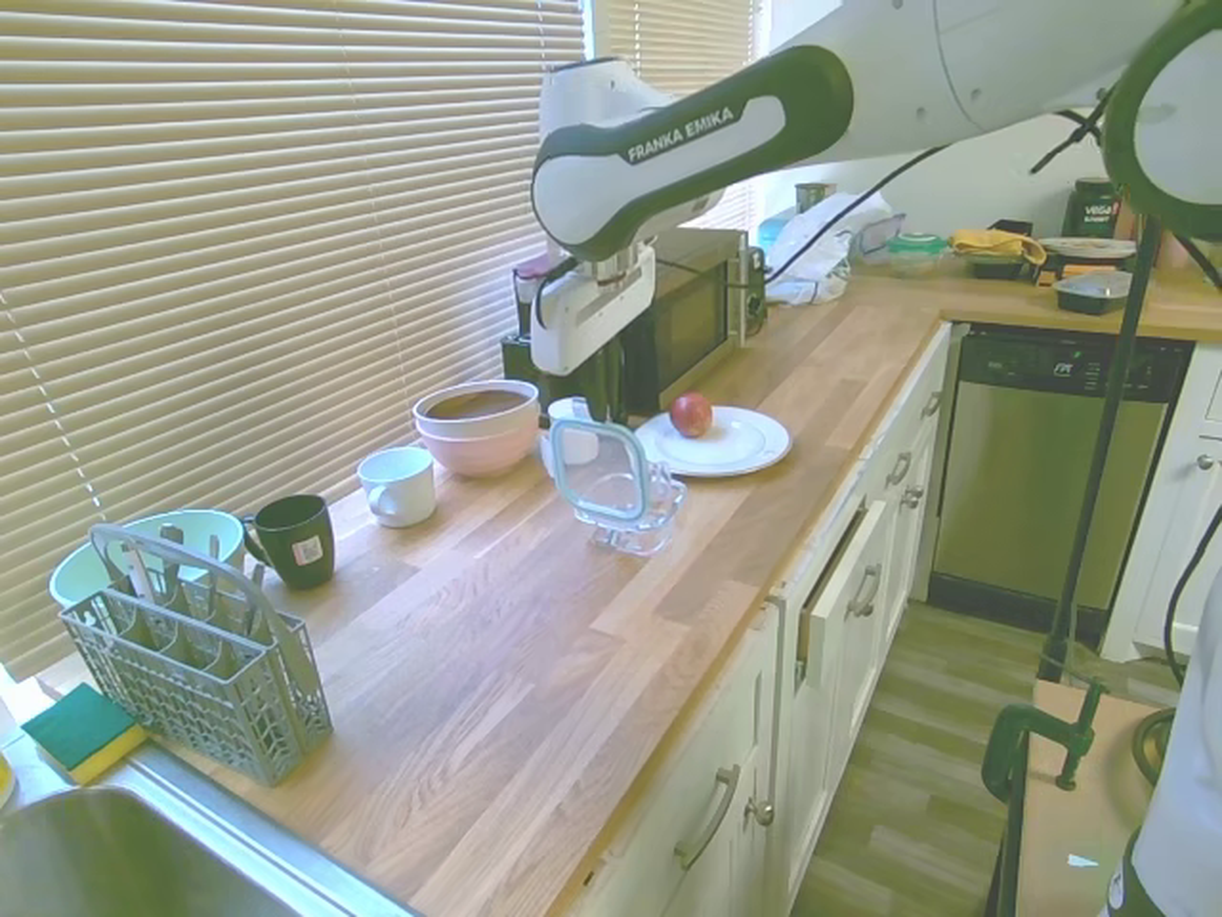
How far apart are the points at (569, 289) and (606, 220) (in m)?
0.15
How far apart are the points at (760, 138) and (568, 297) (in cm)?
25.9
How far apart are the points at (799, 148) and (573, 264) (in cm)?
28.5
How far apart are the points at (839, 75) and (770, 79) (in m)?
0.04
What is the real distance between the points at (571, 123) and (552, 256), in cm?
12.6
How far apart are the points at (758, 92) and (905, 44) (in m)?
0.08
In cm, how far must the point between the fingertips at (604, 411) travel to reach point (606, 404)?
2.4
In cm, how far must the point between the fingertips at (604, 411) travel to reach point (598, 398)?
2.7
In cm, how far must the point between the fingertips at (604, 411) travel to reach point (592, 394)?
3.1
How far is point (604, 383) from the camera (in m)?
0.80
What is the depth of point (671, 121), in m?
0.49
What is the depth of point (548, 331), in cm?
68.6
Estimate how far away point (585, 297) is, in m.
0.70
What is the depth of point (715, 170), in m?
0.48
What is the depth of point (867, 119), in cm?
44.3
